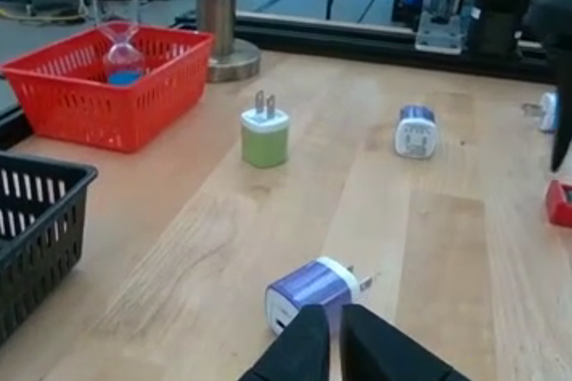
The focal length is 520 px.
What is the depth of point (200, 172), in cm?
37.2
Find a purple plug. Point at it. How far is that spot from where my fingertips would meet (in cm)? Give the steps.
Where the fingertips would meet: at (328, 321), depth ≈ 11.0 cm
Purple plug: at (310, 290), depth ≈ 23.0 cm
Forward = object depth − fingertip depth = 23.0 − 11.0 = 12.0 cm
Right of the fingertips ≈ 0.3 cm
Down from the fingertips ≈ 0.7 cm
Straight-line distance = √(forward² + right² + down²) = √(12.0² + 0.3² + 0.7²) = 12.0 cm
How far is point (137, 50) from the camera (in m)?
0.472
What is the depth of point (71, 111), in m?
0.378
